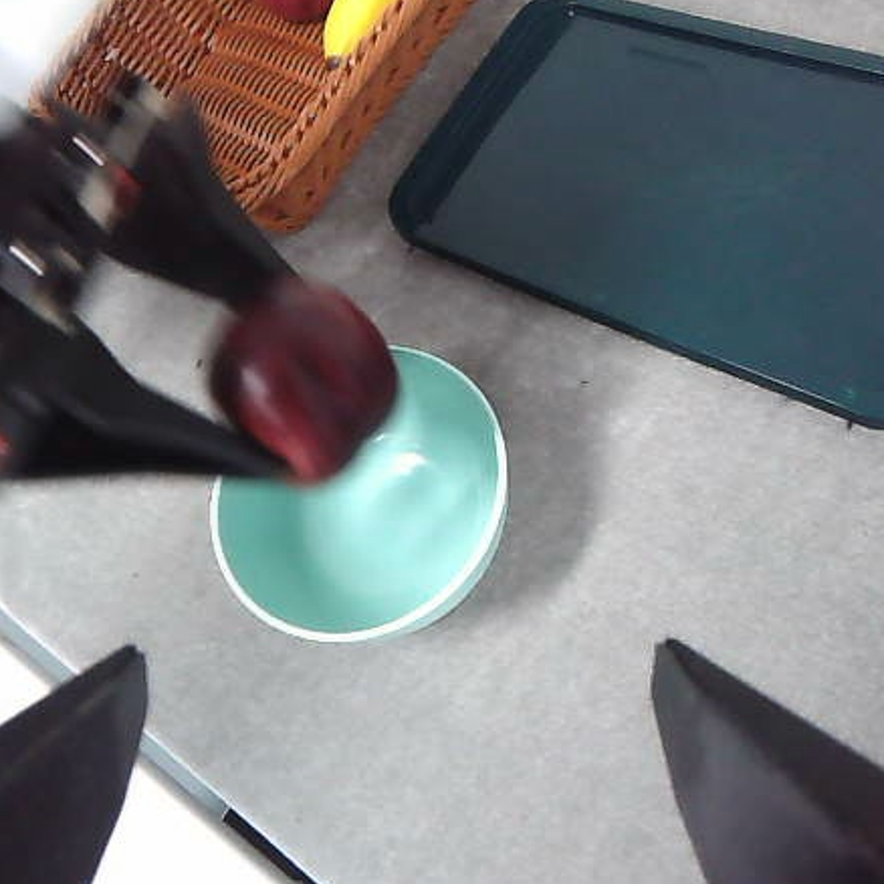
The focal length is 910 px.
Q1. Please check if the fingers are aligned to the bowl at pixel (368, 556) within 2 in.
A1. No

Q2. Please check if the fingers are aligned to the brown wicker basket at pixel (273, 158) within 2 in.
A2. No

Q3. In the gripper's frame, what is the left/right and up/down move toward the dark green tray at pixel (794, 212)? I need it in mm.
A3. In the gripper's frame, pointing the fingers straight at the dark green tray at pixel (794, 212) calls for a shift of 166 mm to the right and 27 mm up.

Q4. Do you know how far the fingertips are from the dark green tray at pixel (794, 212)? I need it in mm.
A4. The gap is 338 mm.

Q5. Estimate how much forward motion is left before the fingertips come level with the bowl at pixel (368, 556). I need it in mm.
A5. About 245 mm, forward only.

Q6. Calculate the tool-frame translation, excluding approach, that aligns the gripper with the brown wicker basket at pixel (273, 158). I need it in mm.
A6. It's 58 mm to the left and 47 mm up.

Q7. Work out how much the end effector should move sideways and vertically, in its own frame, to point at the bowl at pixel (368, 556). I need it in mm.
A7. To center the bowl at pixel (368, 556) on the tool axis, the gripper moves 14 mm to the left and 111 mm down.

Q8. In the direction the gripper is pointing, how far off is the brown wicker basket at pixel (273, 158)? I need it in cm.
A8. I'd say 33.3 cm.

